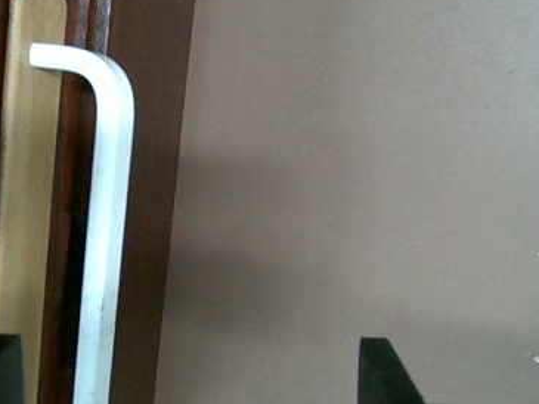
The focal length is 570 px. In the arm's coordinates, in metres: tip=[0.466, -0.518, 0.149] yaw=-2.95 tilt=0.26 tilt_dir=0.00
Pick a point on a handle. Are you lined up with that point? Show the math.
Handle: pixel (108, 81)
Going straight down, the gripper lands at: (279, 250)
Error right in the image ≈ -0.025 m
Error up in the image ≈ 0.083 m
Image right, in the arm's axes = (cos(yaw), sin(yaw)) = (cos(-2.95), sin(-2.95)) = (-0.982, -0.190)
Image up, in the arm's axes = (-sin(yaw), cos(yaw)) = (0.190, -0.982)
Move = error right * image right + error up * image up = -0.025 * (-0.982, -0.190) + 0.083 * (0.190, -0.982) = (0.040, -0.077) m
New position = tip + move = (0.466, -0.518) + (0.040, -0.077) = (0.506, -0.595) m
Distance to move = sqrt(0.040^2 + (-0.077)^2) = 0.087 m
Lined up (within 0.02 m)? 0.087 >= 0.02, so no
